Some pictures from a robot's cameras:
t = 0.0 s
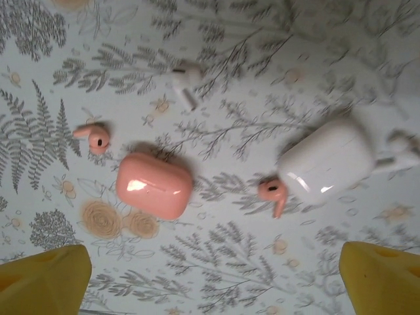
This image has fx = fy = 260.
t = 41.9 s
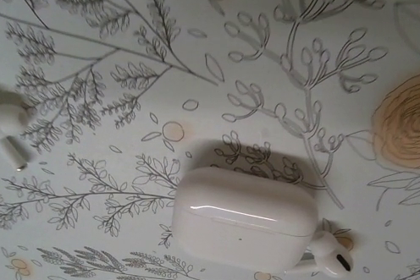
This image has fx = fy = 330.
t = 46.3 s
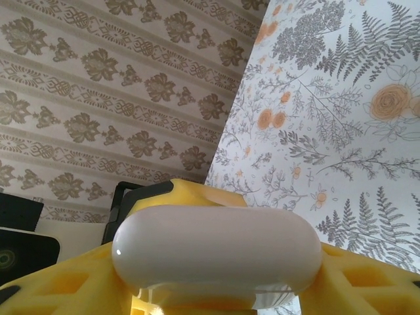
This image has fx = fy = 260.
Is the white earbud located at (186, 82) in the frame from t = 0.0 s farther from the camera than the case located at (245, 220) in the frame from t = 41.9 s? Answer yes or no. yes
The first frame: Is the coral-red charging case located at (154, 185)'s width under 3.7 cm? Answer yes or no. no
